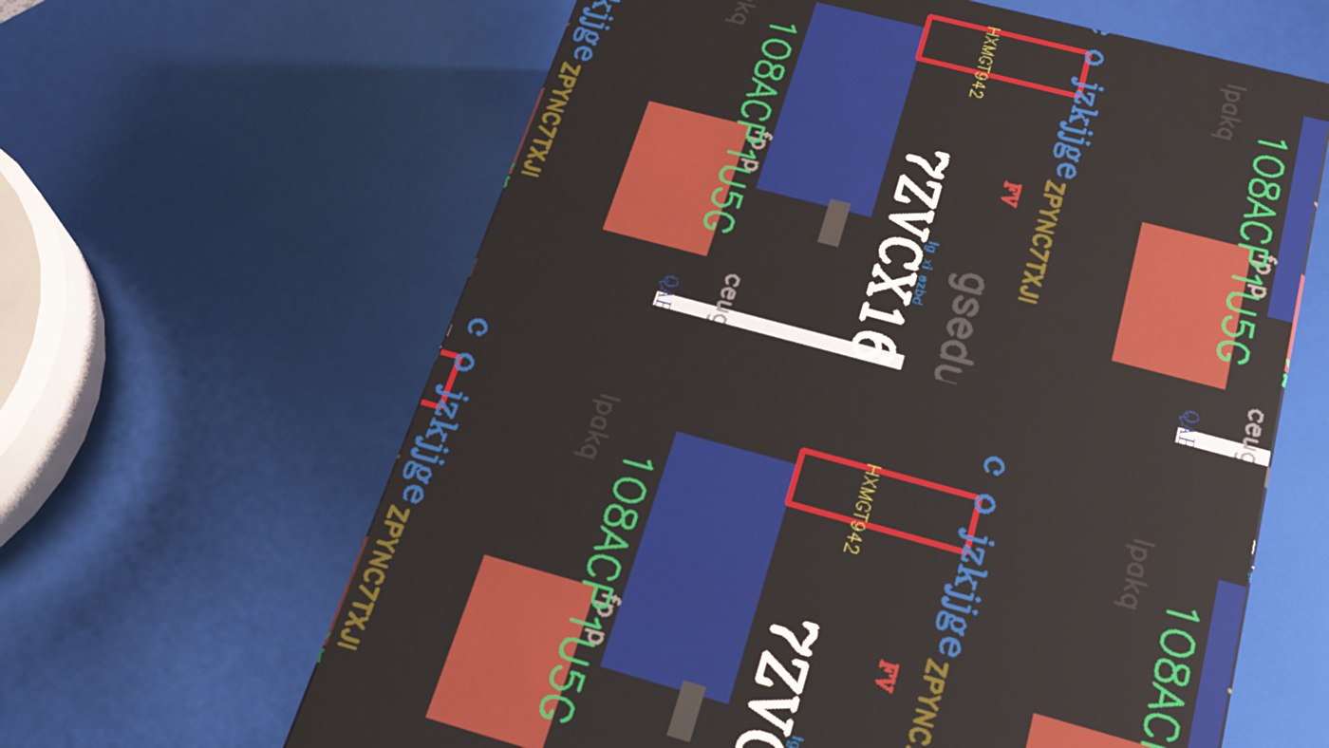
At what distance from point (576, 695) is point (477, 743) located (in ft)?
0.06

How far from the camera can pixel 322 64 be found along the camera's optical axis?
0.44 meters

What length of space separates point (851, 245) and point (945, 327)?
25 mm

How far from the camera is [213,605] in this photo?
383 mm

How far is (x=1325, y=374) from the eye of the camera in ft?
1.31

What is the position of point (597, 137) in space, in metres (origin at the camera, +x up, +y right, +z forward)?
(0.049, -0.014, 0.359)

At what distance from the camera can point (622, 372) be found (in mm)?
337

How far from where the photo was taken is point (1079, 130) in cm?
35.6

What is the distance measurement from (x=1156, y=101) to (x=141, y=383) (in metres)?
0.24

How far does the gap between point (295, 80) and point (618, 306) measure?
0.14 meters

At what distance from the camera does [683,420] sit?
1.090 ft

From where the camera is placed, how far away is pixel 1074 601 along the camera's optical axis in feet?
1.04

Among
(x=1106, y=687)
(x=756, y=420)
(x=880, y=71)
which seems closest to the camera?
(x=1106, y=687)

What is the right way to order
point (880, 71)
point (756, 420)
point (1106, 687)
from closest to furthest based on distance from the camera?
point (1106, 687)
point (756, 420)
point (880, 71)

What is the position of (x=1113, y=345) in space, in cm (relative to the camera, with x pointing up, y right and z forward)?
(0.6, 8.7, 33.6)

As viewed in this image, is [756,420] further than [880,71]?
No

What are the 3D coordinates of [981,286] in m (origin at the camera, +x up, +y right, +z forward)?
(0.017, 0.062, 0.342)

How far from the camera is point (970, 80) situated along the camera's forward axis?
362mm

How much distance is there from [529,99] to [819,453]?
0.15 m

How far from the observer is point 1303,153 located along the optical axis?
0.35m

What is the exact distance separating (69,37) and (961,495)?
0.867ft

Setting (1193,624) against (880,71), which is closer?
(1193,624)

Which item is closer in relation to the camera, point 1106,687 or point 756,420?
point 1106,687
